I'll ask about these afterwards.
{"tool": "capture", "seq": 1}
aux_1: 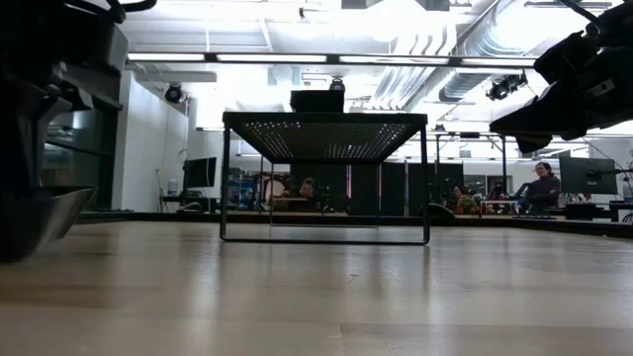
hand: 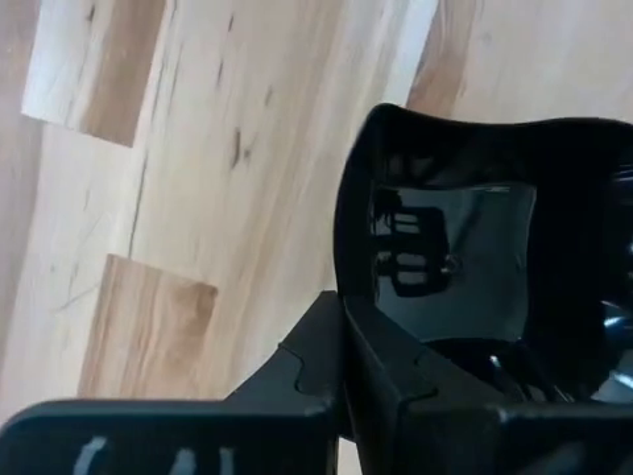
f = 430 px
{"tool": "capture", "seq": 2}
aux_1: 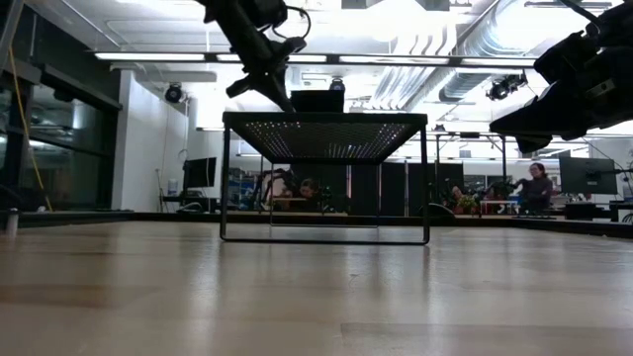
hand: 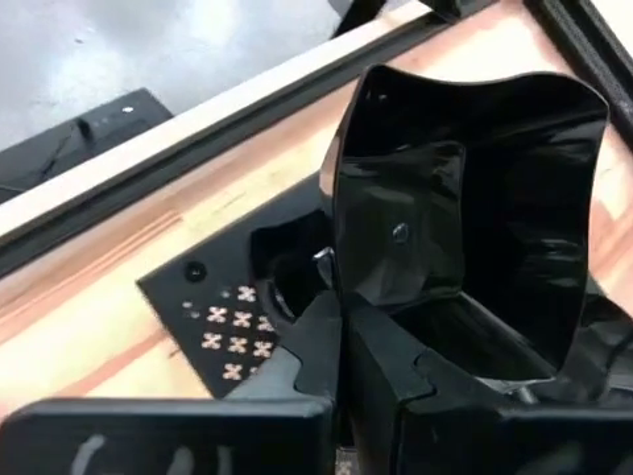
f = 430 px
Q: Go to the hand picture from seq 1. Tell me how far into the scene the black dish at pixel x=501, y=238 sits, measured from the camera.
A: 14.5 centimetres
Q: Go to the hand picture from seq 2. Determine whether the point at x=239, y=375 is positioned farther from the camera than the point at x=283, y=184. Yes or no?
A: no
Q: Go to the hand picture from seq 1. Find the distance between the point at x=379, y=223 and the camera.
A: 13.5 centimetres
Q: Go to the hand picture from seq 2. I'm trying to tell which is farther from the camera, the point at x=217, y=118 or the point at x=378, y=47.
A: the point at x=378, y=47
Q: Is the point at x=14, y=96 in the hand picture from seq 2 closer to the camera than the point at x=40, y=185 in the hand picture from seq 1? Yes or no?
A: no
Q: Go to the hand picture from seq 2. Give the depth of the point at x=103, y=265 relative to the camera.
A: 30.2 centimetres
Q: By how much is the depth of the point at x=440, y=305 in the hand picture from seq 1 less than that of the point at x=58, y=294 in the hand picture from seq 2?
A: 14.6 centimetres
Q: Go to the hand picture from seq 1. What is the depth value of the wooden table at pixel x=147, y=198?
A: 15.5 centimetres
